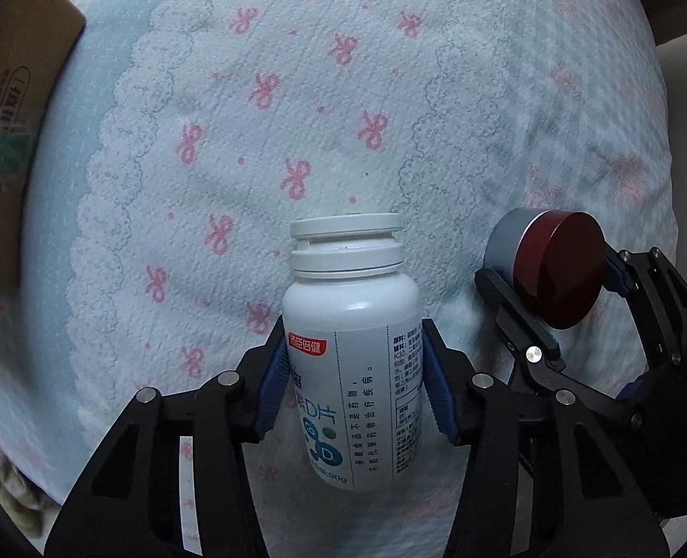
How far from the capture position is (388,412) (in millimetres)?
88

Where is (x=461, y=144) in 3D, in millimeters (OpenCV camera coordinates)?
(52, -59, 111)

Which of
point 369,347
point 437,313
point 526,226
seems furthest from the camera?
point 437,313

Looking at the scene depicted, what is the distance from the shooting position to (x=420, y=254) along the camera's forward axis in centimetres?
12.2

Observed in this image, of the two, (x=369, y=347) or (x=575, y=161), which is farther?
(x=575, y=161)

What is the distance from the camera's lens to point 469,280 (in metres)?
0.130

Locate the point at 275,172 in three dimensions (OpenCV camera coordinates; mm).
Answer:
(-27, -41, 105)

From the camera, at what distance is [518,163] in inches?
4.58

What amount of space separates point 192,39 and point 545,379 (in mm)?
205

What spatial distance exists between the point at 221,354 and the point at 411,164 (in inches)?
4.52

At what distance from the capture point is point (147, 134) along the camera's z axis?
9.2cm

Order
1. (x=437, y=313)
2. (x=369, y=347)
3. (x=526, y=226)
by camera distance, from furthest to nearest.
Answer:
(x=437, y=313) > (x=526, y=226) > (x=369, y=347)

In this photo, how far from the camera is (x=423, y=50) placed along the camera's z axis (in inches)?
3.84

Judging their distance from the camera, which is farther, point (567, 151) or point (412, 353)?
point (567, 151)

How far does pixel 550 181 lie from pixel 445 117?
71mm

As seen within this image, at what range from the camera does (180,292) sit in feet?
0.361

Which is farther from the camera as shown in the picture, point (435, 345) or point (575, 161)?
point (575, 161)

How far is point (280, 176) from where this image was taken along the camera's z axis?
106 mm

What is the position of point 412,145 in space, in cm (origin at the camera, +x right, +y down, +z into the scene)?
(2.8, -5.5, 10.9)

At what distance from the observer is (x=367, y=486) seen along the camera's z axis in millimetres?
93

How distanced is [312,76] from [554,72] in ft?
0.471

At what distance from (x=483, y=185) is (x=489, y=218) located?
16 millimetres

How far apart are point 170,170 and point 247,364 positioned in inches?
3.23
